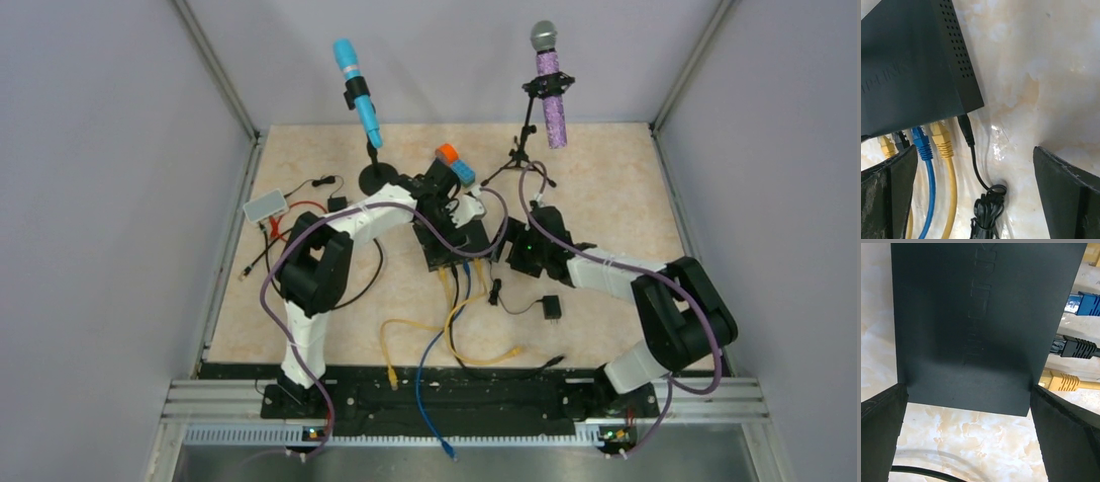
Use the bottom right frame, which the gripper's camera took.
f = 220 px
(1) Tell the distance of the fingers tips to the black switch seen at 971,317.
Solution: Roughly 51 mm.
